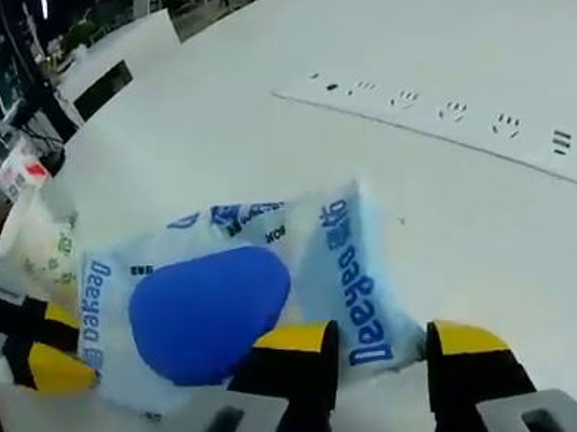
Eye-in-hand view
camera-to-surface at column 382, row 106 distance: 22.8 cm
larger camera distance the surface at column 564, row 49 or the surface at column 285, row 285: the surface at column 564, row 49
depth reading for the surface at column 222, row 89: 35.0 cm
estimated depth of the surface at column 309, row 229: 16.5 cm
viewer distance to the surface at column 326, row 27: 38.1 cm
